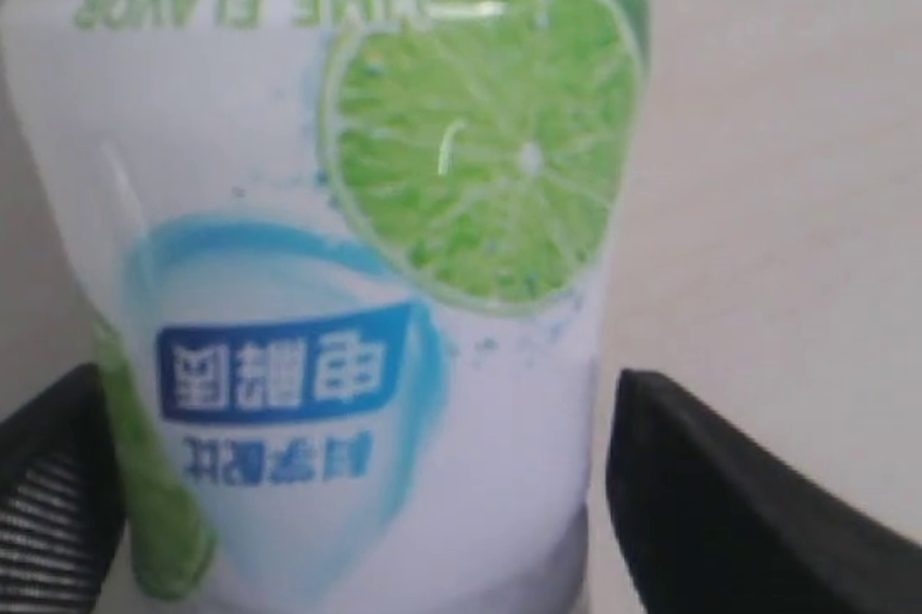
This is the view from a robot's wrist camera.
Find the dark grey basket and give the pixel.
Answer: not in this picture
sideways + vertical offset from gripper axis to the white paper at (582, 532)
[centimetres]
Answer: not in frame
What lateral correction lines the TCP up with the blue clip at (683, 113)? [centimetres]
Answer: no blue clip in this image
